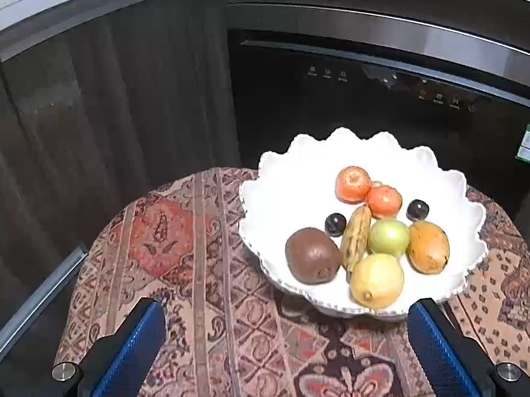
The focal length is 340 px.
The z-distance from the camera to the yellow fruit at x=378, y=277 is 31 cm.
The true width of the kiwi at x=313, y=256 is 5 cm.
